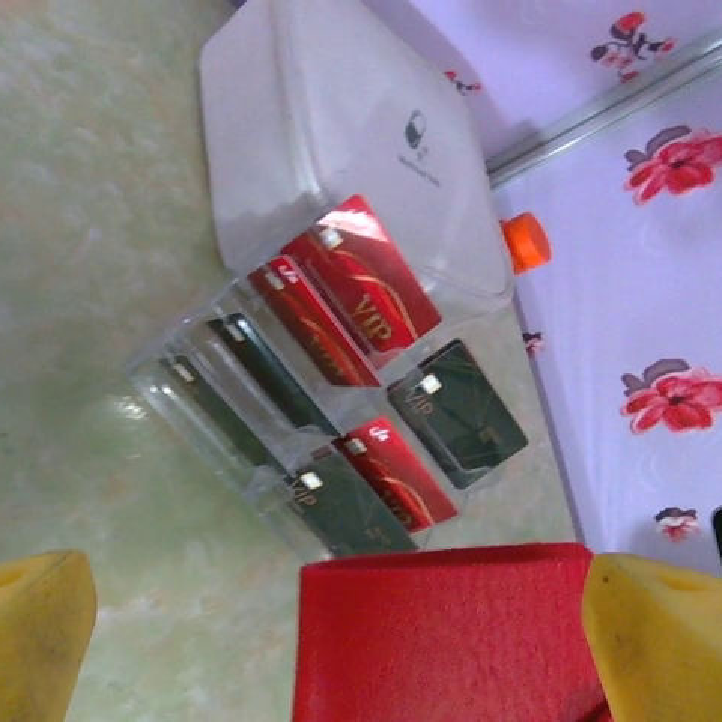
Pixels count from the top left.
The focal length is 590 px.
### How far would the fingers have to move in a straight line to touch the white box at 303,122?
~302 millimeters.

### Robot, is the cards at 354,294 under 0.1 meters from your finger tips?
Nope.

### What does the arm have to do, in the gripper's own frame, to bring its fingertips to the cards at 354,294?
Right by 7 millimeters; down by 57 millimeters; forward by 240 millimeters.

